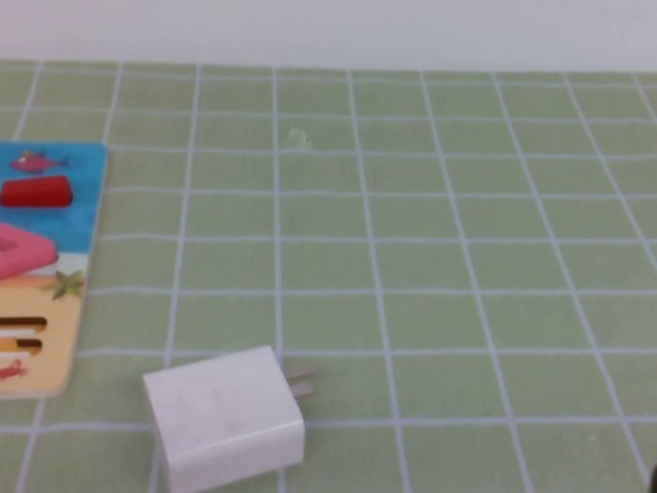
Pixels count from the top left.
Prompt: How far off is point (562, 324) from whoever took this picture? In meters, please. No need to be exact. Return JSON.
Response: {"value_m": 0.44}

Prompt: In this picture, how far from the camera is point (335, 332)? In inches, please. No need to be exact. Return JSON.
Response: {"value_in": 17}

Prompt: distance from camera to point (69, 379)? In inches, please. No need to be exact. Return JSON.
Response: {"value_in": 15}

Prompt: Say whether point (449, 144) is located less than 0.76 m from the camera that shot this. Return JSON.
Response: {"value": true}

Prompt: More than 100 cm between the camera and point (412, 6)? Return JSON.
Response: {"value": false}

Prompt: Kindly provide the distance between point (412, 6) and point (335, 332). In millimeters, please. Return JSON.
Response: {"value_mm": 272}

